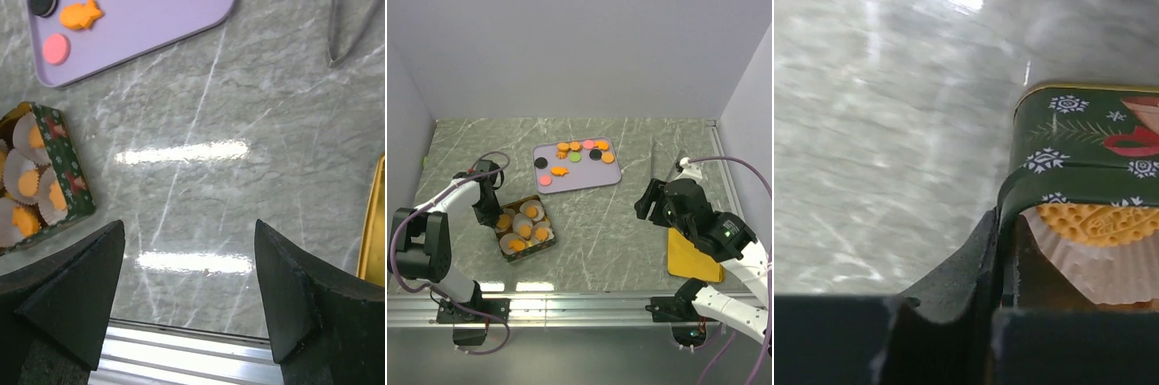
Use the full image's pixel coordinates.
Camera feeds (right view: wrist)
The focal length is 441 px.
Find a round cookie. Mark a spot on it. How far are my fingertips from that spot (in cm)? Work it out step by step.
Where the fingertips would meet: pixel (1008, 222), depth: about 14.9 cm
Round cookie: pixel (1106, 223), depth: about 14.8 cm
Forward = object depth - fingertip depth = 14.8 - 14.9 = -0.1 cm
Right of the fingertips: about 3.3 cm
Down from the fingertips: about 0.0 cm
Total distance = sqrt(forward^2 + right^2 + down^2) = sqrt((-0.1)^2 + 3.3^2 + 0.0^2) = 3.3 cm
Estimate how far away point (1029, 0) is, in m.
0.126
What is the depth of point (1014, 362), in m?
0.032
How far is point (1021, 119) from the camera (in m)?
0.135
